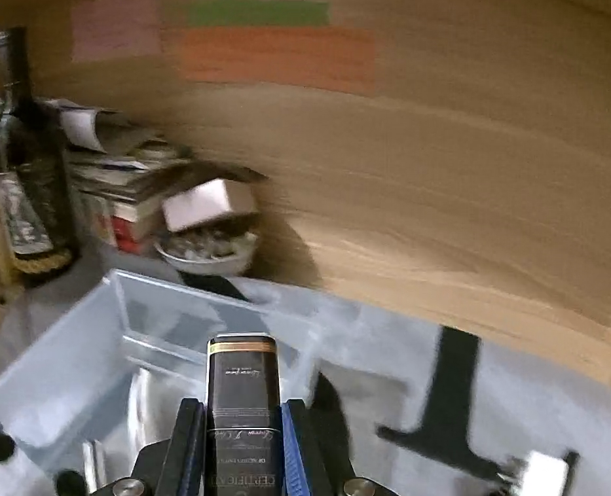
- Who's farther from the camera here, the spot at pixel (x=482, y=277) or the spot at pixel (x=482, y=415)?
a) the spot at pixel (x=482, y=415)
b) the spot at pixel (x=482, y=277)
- b)
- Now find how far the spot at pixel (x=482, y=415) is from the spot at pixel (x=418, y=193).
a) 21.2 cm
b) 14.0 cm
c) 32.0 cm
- a)
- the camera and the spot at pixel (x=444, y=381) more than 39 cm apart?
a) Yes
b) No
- b)
